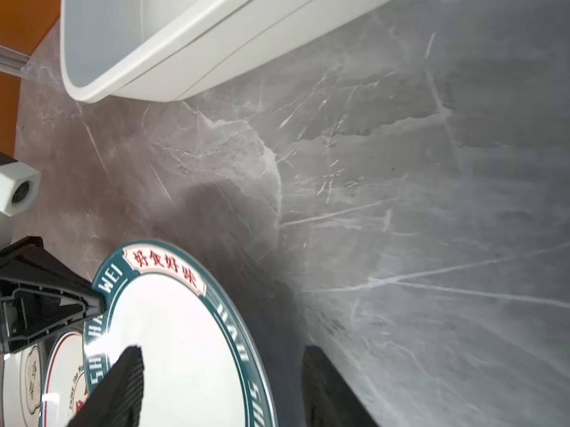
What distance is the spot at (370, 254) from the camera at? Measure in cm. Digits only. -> 18.2
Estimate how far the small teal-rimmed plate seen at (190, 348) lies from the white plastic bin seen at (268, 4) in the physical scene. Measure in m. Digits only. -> 0.200
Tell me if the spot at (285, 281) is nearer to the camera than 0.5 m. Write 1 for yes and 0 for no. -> 1
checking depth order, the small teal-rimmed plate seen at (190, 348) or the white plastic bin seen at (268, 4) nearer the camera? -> white plastic bin
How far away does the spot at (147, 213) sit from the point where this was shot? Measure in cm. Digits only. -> 29.9
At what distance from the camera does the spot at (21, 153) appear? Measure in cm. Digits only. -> 57.7
